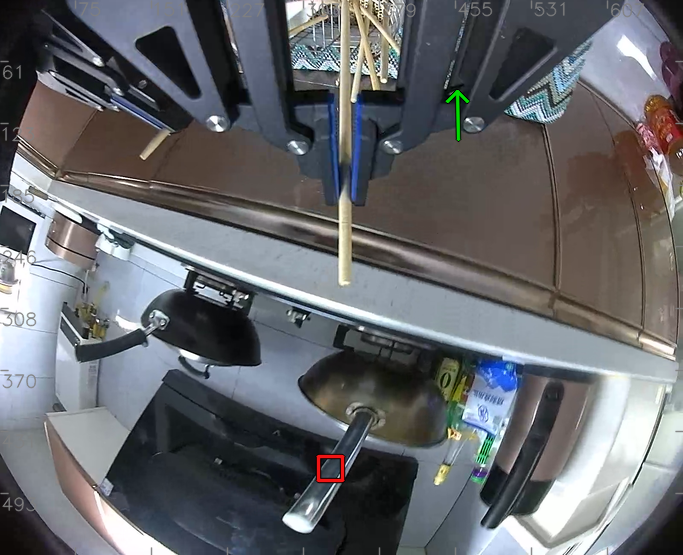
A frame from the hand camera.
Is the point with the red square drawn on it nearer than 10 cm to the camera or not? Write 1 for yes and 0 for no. 0
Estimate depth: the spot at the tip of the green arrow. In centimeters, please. 6.2 cm
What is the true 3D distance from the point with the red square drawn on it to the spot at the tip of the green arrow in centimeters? 32.9 cm
